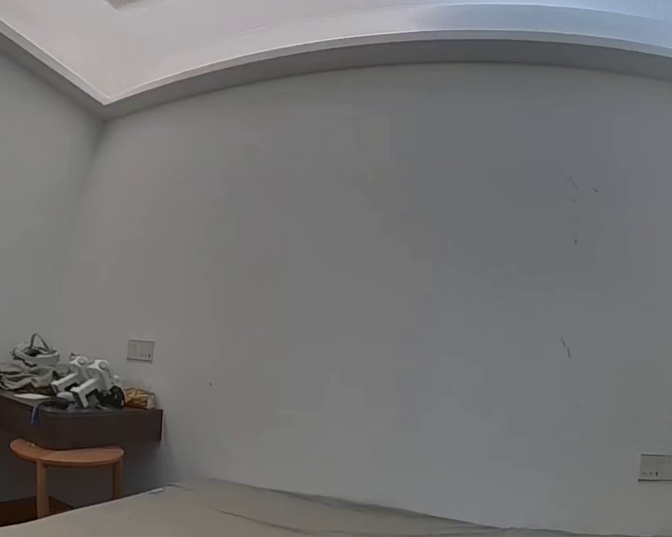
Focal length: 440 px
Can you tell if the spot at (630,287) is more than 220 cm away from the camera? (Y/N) N
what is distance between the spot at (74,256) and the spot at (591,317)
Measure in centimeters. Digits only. 258.8
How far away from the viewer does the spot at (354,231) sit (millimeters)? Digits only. 1708
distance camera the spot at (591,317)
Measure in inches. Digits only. 51.9
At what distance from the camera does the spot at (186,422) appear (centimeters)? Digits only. 174.6
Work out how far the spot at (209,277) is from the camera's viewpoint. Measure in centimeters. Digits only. 188.9
